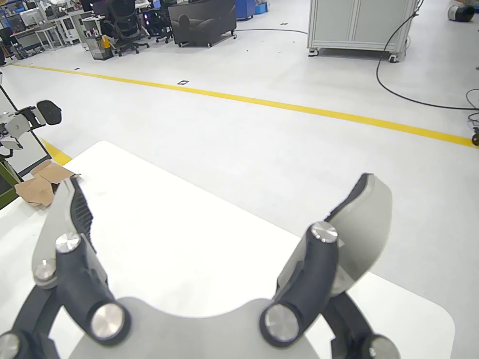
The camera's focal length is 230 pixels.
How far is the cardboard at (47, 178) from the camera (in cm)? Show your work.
True size ≈ 13.2 cm
Opposite edges: (26, 201), (60, 166)
Size in pixels = sqrt((60 - 26)^2 + (201 - 166)^2) = 49 px
Distance = focal length * true size / size in pixels = 230 * 13.2 / 49 = 62.0 cm
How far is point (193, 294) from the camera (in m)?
0.412
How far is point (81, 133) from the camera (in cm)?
201.8
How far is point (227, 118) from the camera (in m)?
2.024
